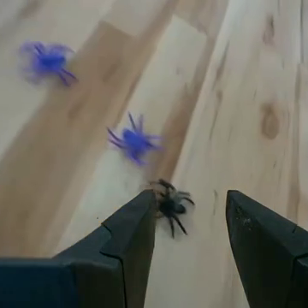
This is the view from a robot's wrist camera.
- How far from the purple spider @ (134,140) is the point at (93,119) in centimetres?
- Around 3 centimeters.
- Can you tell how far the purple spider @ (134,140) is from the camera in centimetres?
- Around 17 centimeters.
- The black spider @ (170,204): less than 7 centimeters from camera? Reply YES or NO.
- NO.
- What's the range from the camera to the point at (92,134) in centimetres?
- Around 16 centimeters.
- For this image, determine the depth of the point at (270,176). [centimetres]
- Around 20 centimeters.
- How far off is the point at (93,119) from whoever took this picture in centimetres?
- Around 17 centimeters.
